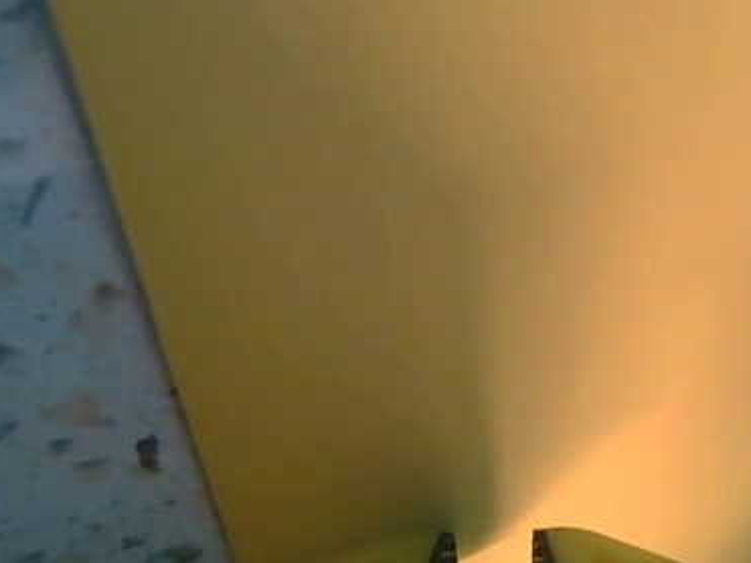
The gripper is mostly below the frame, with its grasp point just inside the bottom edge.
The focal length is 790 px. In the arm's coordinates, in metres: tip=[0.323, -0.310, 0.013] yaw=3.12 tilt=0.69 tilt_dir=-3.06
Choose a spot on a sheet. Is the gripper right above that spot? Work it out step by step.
Sheet: pixel (478, 195)
Spot straight below the gripper: (471, 547)
Offset right in the image ≈ 0.002 m
Offset up in the image ≈ 0.045 m
Image right, in the arm's axes = (cos(yaw), sin(yaw)) = (cos(3.12), sin(3.12)) = (-1.000, 0.022)
Image up, in the arm's axes = (-sin(yaw), cos(yaw)) = (-0.022, -1.000)
Move = offset right × image right + offset up × image up = 0.002 × (-1.000, 0.022) + 0.045 × (-0.022, -1.000) = (-0.003, -0.045) m
Goal = tip + move = (0.323, -0.310) + (-0.003, -0.045) = (0.320, -0.355) m
Length of the move = √((-0.003)² + (-0.045)²) = 0.045 m
Lined up (within 0.02 m)? 0.045 ≥ 0.02, so no
